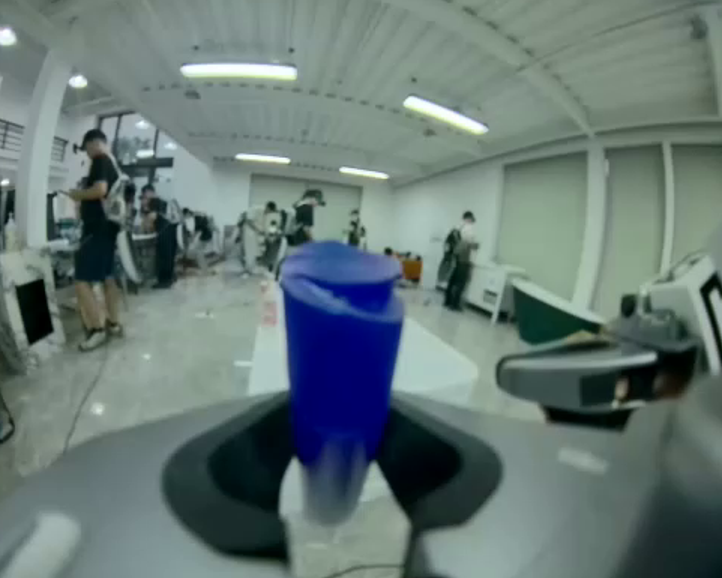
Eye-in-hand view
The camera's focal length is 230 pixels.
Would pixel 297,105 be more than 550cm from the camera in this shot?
no
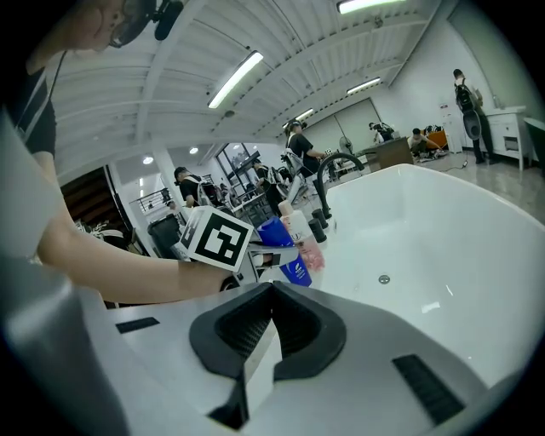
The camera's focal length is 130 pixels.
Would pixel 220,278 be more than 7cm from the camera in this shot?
yes
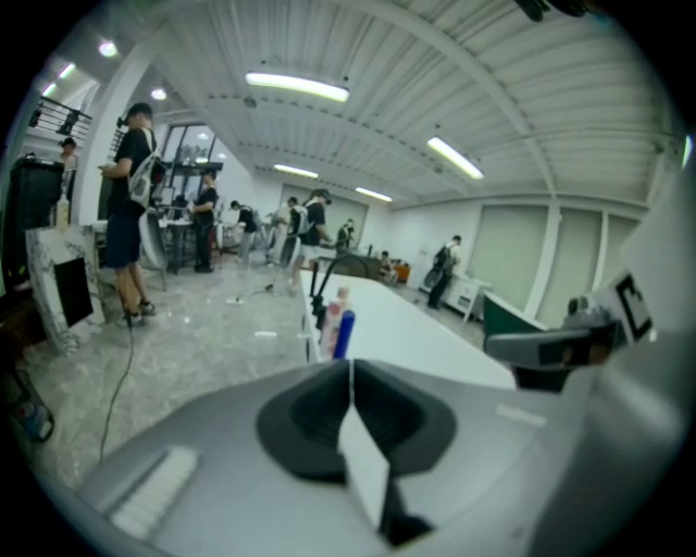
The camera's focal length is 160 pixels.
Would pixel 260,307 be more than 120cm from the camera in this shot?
yes
